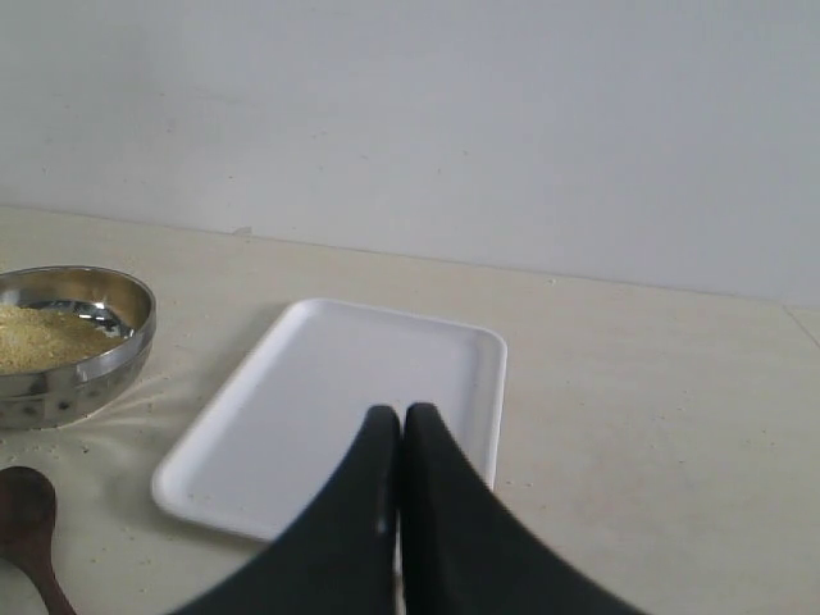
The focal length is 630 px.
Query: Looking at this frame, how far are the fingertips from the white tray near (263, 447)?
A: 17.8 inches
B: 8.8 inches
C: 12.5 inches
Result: C
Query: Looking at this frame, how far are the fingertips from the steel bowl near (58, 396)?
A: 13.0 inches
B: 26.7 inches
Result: A
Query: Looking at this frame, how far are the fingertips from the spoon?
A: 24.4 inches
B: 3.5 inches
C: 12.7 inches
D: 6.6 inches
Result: C
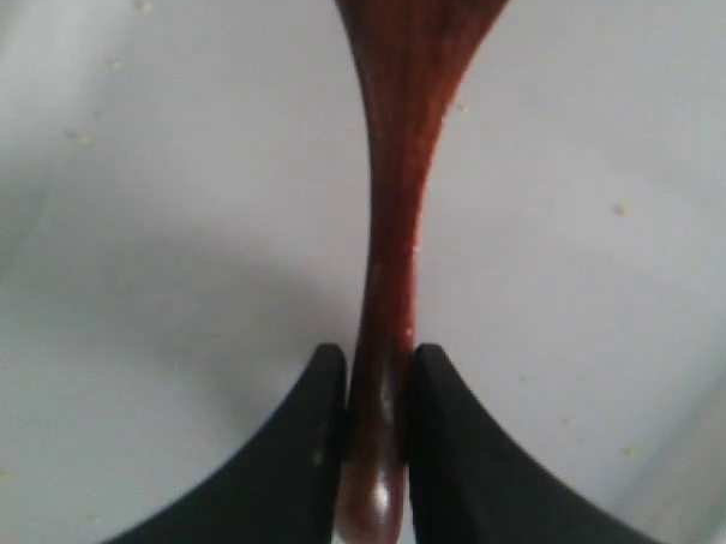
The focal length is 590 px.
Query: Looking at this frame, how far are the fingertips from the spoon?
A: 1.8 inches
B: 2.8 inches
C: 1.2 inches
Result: B
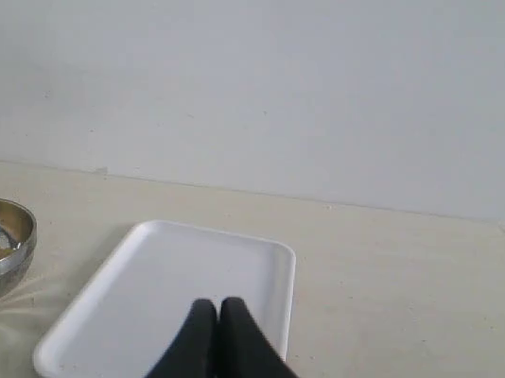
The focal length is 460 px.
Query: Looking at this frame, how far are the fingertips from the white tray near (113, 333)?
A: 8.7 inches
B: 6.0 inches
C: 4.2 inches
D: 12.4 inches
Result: D
